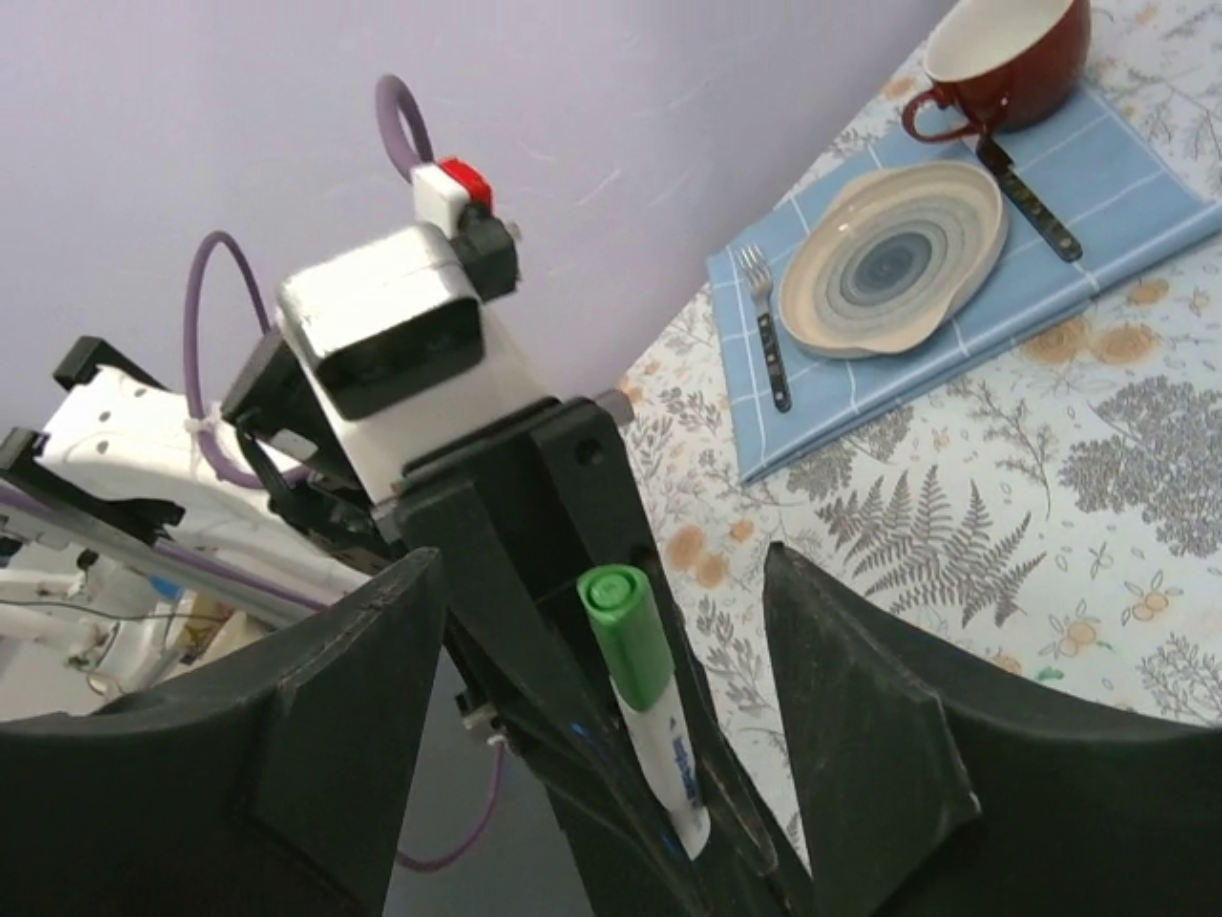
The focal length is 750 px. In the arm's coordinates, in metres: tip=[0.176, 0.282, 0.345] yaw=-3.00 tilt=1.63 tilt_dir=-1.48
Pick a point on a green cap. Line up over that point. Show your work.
Green cap: pixel (617, 593)
Going straight down, the gripper lands at: (1106, 907)
Error right in the image ≈ 0.011 m, ignoring height (the point only appears left of the landing spot because of the viewpoint)
Error up in the image ≈ -0.016 m, ignoring height (the point only appears above the landing spot because of the viewpoint)
Image right, in the arm's axes = (cos(yaw), sin(yaw)) = (cos(-3.00), sin(-3.00)) = (-0.990, -0.141)
Image up, in the arm's axes = (-sin(yaw), cos(yaw)) = (0.141, -0.990)
Move = error right × image right + error up × image up = 0.011 × (-0.990, -0.141) + (-0.016) × (0.141, -0.990) = (-0.013, 0.014) m
Goal = tip + move = (0.176, 0.282) + (-0.013, 0.014) = (0.163, 0.296) m
Distance to move = √((-0.013)² + 0.014²) = 0.019 m
Lined up before moving (within 0.02 m)? 0.019 < 0.02, so yes
